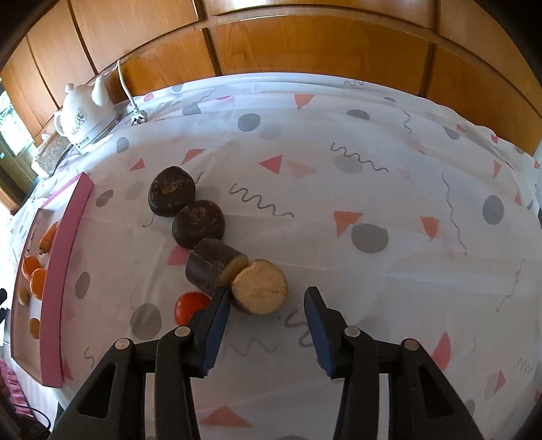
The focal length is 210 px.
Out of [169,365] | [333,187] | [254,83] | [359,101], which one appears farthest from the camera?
[254,83]

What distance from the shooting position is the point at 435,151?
18.0cm

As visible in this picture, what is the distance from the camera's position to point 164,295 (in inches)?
5.72

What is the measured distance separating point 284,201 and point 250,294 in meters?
0.094

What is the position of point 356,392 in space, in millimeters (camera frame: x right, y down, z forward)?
(26, 46, 44)

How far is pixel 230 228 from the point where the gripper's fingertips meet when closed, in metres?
0.068

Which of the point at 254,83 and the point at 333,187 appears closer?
the point at 333,187

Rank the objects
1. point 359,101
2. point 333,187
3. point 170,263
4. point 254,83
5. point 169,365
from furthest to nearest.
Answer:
point 254,83 > point 359,101 > point 333,187 > point 170,263 > point 169,365

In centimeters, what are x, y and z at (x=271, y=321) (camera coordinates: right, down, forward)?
(0.3, 5.7, 13.1)

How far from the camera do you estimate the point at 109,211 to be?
20.0cm

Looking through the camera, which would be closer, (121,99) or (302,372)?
(302,372)

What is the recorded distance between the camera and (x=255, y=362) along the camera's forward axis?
0.117 m

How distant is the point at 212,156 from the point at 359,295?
20.6 centimetres

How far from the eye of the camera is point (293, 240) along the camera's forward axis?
0.521 ft

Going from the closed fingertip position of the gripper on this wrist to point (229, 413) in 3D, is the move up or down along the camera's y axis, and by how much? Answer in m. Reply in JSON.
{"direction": "down", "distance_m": 0.078}

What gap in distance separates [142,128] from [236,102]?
160 millimetres

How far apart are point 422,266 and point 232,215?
0.167 metres

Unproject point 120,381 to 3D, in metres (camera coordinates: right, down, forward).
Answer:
(-0.045, 0.045, 0.040)

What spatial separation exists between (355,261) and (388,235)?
0.039 m

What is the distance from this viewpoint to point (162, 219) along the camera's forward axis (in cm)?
18.3

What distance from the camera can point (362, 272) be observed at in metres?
0.138

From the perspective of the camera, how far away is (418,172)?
0.170 m

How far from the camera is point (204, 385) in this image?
0.359 ft

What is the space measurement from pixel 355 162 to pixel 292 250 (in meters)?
0.121

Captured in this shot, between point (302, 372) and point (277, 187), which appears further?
point (277, 187)

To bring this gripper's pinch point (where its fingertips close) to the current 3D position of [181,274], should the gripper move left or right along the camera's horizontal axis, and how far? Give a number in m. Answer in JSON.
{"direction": "left", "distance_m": 0.068}

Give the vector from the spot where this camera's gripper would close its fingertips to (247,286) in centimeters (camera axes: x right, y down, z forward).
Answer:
(-1.2, -0.9, -1.5)
